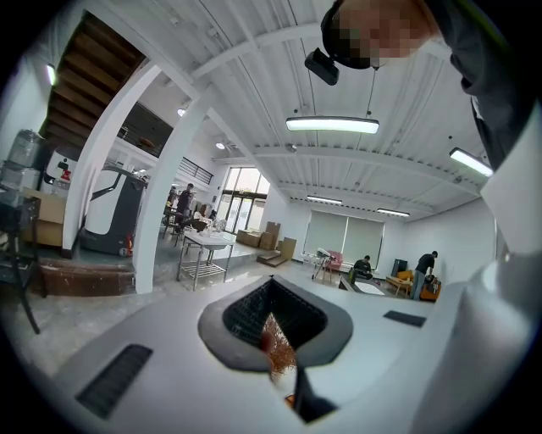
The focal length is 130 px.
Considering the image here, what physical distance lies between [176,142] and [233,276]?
8.077ft

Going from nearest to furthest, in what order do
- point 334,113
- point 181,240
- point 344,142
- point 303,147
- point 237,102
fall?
point 334,113
point 237,102
point 344,142
point 303,147
point 181,240

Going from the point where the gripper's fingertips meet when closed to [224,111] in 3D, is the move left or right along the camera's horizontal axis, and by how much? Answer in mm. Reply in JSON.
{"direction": "left", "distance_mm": 726}

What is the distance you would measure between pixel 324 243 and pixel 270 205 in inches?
105.00

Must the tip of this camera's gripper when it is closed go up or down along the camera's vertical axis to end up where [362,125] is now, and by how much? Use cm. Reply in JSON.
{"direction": "up", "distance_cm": 107.9}

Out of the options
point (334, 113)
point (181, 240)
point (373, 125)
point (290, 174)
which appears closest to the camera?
point (373, 125)

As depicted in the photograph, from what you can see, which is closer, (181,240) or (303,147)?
(303,147)

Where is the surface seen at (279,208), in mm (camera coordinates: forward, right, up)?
(5231, 366, 247)

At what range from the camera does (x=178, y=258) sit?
1.734 m

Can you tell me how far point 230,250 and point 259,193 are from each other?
350.1 cm

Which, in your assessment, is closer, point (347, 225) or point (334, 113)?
point (334, 113)

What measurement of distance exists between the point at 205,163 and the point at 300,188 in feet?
16.020

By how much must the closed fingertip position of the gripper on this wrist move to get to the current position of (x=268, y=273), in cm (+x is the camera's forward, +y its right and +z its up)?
(306.7, -4.1, -150.8)

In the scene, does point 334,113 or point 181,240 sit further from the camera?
point 181,240

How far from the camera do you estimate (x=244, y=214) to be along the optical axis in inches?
213.14

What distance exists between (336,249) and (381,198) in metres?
2.385

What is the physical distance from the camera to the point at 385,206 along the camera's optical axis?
3.461 m

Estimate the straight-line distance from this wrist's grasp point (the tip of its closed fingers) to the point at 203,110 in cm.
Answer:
209.0

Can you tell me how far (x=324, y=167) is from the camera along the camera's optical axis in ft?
9.100

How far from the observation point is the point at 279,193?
14.959 feet

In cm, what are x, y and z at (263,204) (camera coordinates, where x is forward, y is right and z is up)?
(527.7, -26.4, 39.0)

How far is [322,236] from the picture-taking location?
4.640 meters

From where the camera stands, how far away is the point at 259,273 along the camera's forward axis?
301.6cm

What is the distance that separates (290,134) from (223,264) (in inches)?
112.33

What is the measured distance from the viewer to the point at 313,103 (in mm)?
1339

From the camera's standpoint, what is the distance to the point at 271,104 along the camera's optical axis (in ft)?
4.968

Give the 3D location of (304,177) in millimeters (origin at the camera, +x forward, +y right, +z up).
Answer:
(3585, 1001, 1067)
